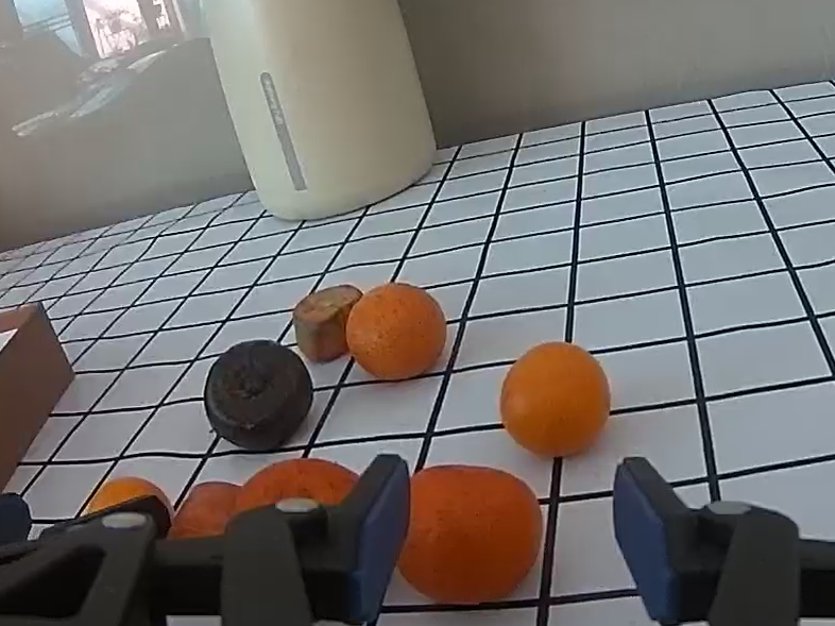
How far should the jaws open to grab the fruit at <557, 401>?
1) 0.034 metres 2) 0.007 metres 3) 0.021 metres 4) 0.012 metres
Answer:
1)
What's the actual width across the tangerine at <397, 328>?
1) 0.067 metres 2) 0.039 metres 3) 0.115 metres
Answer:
2)
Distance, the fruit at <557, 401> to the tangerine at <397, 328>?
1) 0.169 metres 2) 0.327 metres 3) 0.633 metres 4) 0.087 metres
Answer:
4)
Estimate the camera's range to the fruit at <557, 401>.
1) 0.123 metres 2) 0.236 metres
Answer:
2)
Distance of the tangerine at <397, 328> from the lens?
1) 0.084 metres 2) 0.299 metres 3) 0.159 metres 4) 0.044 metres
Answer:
2)
